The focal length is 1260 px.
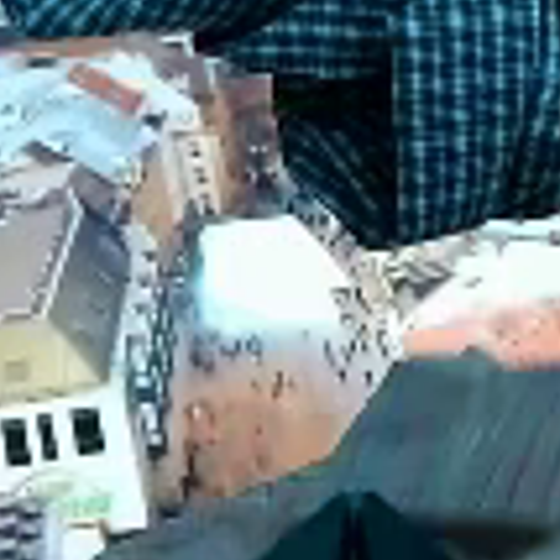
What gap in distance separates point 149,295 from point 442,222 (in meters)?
0.142

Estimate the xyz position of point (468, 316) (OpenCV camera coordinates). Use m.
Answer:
(0.091, 0.018, 0.606)

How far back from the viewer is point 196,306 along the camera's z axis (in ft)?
1.952

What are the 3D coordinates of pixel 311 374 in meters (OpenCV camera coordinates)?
(0.015, 0.044, 0.589)

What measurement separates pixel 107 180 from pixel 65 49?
7.1cm

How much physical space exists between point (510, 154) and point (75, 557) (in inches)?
10.75

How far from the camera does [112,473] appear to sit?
0.566 m

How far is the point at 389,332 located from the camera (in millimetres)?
599

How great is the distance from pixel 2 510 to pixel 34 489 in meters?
0.016

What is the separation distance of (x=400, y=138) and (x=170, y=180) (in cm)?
11.6

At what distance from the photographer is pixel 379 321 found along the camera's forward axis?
0.601 metres

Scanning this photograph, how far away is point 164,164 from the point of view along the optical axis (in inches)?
24.20

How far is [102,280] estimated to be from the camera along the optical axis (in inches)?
23.39

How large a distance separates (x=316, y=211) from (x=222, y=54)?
0.092 m

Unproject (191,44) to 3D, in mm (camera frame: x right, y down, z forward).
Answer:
(-44, -117, 636)

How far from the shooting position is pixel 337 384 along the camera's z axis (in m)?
0.589

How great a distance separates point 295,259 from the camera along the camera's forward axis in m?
0.607

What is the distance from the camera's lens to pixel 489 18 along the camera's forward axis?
0.573 metres
